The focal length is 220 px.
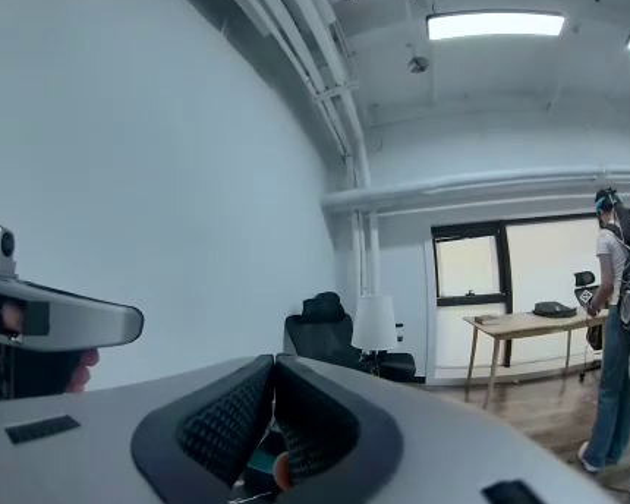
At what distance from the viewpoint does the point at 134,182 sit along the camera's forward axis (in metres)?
0.552

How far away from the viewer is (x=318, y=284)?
2135 mm

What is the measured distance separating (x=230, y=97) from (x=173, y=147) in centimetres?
59.1

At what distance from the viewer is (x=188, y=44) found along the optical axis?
0.712m

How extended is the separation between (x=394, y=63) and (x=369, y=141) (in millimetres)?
971

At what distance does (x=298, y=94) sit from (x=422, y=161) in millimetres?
1605

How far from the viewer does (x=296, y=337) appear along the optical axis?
1.424 m

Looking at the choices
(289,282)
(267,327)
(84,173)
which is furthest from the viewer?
(289,282)

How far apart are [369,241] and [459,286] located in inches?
47.92

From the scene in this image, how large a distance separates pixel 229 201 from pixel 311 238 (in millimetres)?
1092

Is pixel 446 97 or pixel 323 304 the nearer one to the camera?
pixel 323 304

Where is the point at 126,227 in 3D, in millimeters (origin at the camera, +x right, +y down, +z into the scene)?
(-587, -72, 533)

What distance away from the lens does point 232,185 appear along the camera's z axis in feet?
3.405

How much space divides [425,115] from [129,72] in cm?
310.1

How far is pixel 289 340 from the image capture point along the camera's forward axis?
1.442 meters

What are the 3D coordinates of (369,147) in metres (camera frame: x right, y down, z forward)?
(0.726, -1.314, 2.624)

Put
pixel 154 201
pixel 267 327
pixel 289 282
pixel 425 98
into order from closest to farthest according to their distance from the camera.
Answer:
pixel 154 201
pixel 267 327
pixel 289 282
pixel 425 98

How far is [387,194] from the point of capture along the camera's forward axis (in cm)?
214.2

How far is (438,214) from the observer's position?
249.9 centimetres

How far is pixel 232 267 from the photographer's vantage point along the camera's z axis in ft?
3.295

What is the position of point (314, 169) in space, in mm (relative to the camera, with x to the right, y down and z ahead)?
(7, -890, 2275)

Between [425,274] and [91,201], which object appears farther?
[425,274]
